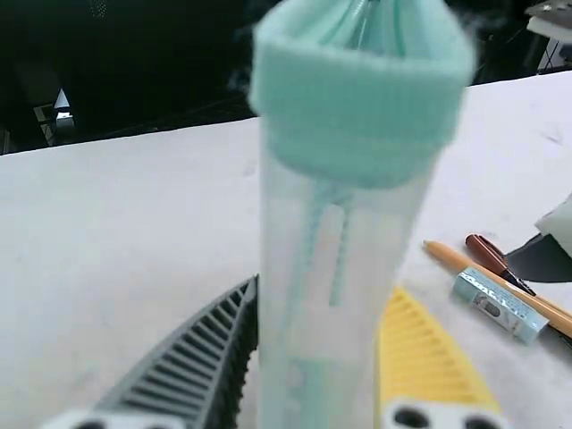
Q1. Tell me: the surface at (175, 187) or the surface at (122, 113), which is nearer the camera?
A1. surface at (175, 187)

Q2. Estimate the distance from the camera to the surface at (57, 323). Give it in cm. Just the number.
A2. 28.3

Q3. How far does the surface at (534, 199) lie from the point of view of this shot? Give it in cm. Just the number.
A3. 39.2

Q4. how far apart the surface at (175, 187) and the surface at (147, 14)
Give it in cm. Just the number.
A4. 34.4

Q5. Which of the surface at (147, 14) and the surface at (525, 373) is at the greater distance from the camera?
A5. surface at (147, 14)

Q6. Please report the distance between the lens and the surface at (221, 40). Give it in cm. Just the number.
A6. 67.4

